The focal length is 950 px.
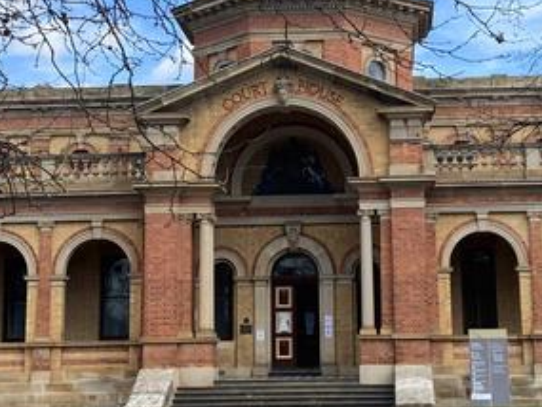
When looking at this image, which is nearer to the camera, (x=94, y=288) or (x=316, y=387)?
(x=316, y=387)

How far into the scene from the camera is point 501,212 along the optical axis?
86.0 feet

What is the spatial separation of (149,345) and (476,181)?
32.4ft

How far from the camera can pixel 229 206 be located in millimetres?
28263

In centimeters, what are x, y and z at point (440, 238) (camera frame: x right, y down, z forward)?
(466, 97, 2612)

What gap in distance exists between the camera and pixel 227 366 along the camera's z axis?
27705 mm

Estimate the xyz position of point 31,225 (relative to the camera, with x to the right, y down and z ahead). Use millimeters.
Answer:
(-6696, 620, 26809)

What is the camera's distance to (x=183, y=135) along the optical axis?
84.7 ft

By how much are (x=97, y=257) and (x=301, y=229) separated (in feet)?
20.5

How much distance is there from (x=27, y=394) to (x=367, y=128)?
1164 cm

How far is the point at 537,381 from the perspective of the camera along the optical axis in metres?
25.2

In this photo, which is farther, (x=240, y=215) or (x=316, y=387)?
(x=240, y=215)

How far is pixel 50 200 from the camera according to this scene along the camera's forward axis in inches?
1049

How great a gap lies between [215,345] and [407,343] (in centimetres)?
509

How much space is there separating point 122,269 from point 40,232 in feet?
10.5

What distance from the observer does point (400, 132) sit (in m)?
25.4

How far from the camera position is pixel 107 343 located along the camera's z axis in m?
25.8

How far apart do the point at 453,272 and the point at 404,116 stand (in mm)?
5544

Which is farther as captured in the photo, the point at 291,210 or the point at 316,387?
the point at 291,210

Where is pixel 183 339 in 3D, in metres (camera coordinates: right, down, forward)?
(-2.27, 3.53, 24.63)

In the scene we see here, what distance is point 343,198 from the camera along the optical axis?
91.6ft
